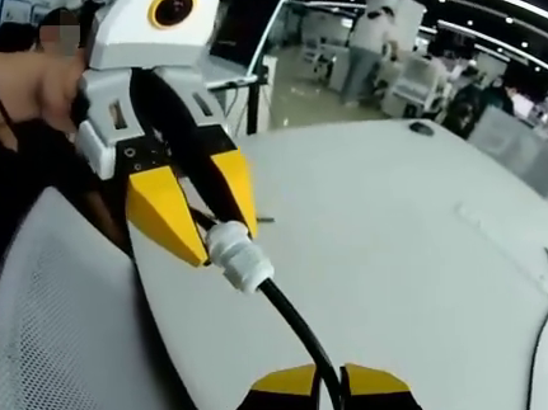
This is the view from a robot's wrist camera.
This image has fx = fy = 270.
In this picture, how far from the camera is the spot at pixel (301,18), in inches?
Around 177 inches.
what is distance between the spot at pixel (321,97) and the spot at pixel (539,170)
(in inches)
Around 134 inches.
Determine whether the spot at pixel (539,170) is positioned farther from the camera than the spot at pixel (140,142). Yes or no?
Yes.
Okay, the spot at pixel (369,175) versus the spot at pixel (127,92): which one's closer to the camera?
The spot at pixel (127,92).
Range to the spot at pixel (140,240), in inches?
Around 14 inches.
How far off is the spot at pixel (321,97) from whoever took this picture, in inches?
Around 147 inches.
